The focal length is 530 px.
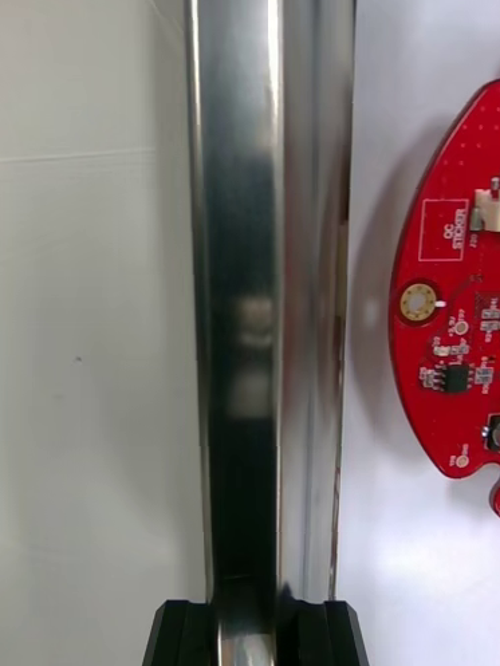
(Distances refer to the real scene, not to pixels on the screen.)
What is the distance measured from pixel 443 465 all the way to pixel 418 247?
0.04m

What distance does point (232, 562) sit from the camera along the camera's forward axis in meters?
0.08

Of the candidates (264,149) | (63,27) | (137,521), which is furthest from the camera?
(137,521)

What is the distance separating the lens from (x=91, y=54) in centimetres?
9.0

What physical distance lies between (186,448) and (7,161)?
0.207 feet

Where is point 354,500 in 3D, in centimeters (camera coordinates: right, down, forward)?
(2.2, 3.5, 10.9)

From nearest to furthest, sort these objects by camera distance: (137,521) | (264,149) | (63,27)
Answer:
(264,149)
(63,27)
(137,521)

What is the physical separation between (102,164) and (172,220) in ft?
0.05

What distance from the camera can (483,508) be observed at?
0.11 metres

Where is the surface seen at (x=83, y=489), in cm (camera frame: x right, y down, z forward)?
(-3.6, 3.4, 11.2)

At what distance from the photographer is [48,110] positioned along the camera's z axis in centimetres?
9.2

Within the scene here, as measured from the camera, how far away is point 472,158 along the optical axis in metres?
0.08

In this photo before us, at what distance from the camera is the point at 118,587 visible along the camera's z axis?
119mm

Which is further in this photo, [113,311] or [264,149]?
[113,311]

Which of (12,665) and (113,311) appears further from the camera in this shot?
(12,665)

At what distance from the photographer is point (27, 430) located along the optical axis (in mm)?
109

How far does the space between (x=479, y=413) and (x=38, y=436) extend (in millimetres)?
87

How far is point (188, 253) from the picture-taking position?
3.84 inches

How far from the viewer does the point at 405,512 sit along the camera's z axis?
0.359 ft

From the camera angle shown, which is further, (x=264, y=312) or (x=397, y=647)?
(x=397, y=647)

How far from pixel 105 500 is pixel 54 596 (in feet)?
0.10

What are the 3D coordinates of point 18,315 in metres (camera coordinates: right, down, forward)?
(-0.045, -0.003, 0.103)
